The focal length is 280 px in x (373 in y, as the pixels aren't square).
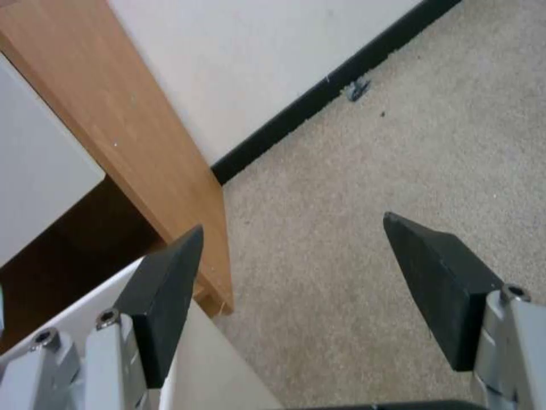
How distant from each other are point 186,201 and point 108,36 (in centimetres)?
25.2

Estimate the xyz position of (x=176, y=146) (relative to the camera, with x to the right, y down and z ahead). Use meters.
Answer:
(-0.202, -0.092, 0.571)

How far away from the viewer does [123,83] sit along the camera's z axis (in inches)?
18.28

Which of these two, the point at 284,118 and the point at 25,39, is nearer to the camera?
the point at 25,39

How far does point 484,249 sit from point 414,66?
412 mm

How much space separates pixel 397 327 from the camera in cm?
38.2

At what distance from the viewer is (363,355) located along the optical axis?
0.383 metres

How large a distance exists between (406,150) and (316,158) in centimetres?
19.4

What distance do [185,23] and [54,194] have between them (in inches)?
15.21

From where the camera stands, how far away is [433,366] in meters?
0.340

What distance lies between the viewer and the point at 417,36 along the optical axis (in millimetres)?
719

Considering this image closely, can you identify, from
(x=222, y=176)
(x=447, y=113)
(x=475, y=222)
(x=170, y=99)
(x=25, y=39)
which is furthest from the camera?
(x=222, y=176)

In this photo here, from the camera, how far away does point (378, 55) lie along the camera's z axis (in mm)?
719

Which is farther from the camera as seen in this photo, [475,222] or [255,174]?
[255,174]

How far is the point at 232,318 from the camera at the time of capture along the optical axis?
1.690 feet

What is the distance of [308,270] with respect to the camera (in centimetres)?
49.7

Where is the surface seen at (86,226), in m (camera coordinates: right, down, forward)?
(-0.486, 0.039, 0.712)

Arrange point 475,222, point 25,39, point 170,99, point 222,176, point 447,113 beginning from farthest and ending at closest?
point 222,176 → point 170,99 → point 447,113 → point 475,222 → point 25,39

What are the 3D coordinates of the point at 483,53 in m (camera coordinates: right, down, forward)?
(0.443, -0.242, 0.585)

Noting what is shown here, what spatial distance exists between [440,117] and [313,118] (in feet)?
0.989

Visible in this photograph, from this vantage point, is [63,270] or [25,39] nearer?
[25,39]

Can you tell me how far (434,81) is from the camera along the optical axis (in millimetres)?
608

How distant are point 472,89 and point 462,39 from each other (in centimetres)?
15.2
